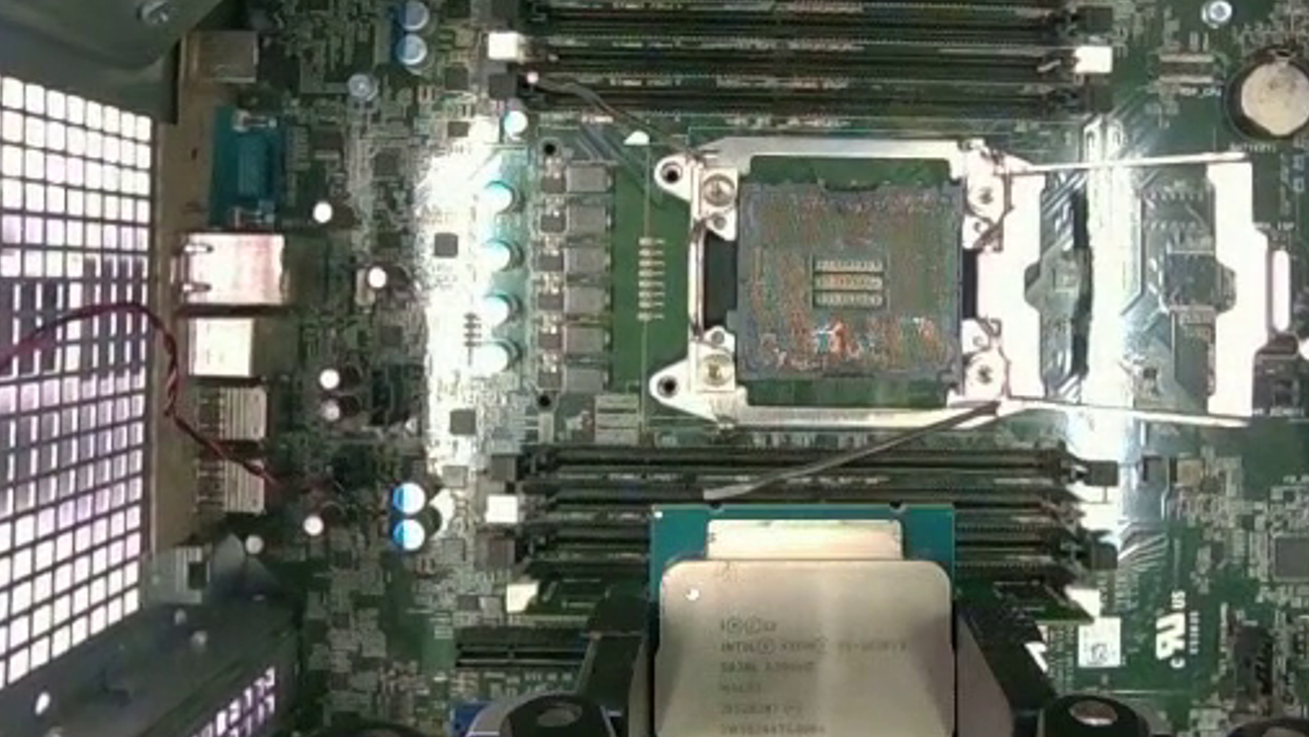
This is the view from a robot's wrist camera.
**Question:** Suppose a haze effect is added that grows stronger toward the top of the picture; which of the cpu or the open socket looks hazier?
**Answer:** the open socket

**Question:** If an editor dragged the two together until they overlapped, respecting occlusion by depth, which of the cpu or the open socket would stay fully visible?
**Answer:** the cpu

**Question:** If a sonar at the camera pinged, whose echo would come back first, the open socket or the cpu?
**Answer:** the cpu

